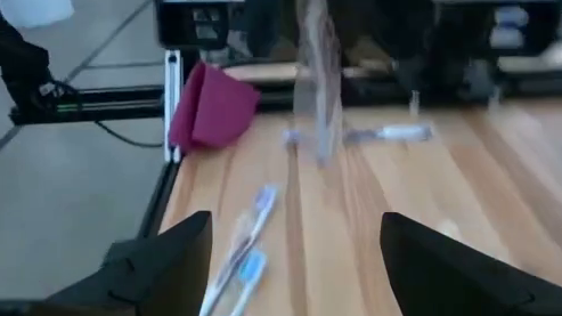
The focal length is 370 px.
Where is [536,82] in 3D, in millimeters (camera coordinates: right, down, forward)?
(357, -105, 534)

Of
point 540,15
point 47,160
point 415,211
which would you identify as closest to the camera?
point 540,15

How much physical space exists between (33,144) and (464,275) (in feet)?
8.016

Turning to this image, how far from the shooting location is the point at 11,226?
1.519m

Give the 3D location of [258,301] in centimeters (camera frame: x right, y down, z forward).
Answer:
(-1.9, 11.7, 29.8)

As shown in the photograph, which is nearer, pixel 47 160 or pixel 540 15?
pixel 540 15

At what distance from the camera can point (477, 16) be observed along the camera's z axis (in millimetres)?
169

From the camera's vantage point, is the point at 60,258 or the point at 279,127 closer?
the point at 279,127

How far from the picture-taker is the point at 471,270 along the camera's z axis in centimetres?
7.1

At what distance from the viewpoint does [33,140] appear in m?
2.058

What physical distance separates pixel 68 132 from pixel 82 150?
0.246 m

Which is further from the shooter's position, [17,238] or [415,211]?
[17,238]

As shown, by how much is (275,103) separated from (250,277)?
284 millimetres

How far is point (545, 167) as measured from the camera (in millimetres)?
415

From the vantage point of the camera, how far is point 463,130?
478mm

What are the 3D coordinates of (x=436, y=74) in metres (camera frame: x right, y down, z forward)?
(0.214, -0.115, 0.525)

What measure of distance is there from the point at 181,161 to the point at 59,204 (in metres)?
1.477

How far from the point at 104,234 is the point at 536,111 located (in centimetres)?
148.1

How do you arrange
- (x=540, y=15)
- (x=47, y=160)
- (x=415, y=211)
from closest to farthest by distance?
(x=540, y=15), (x=415, y=211), (x=47, y=160)

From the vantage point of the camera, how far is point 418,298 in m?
0.086

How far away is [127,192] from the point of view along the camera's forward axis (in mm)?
1672

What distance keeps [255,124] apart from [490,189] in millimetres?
290

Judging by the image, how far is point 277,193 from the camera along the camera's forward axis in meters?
0.401
